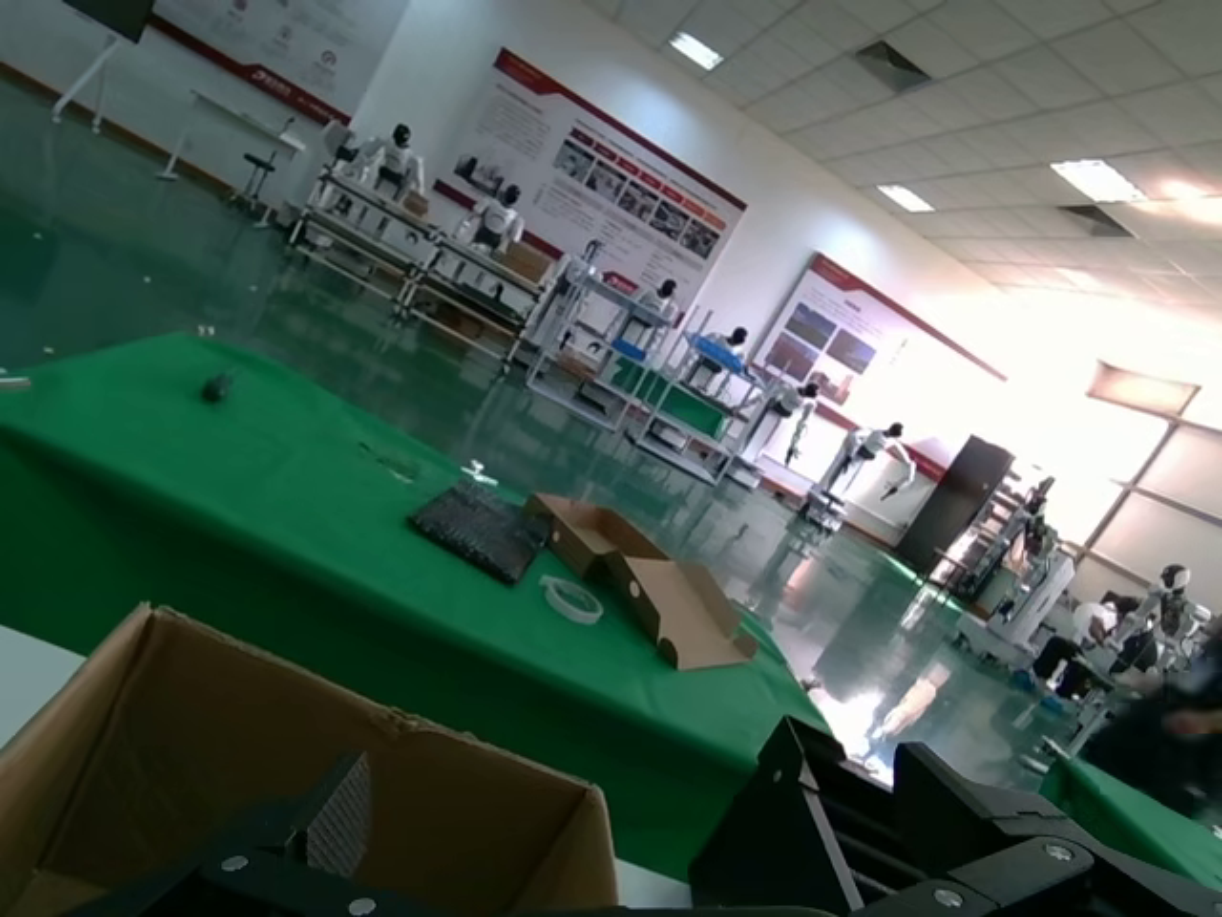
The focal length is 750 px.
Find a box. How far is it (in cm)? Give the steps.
Location: (684, 612)
Opposite edges: (563, 497), (736, 661)
Apparent size = sqrt((736 - 563)^2 + (661 - 497)^2) = 238 px
True size ≈ 41.4 cm
Depth = focal length * true size / apparent size = 750 * 41.4 / 238 = 130.5 cm
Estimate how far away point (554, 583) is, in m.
1.086
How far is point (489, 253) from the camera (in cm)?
674.9
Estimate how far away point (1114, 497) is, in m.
7.334
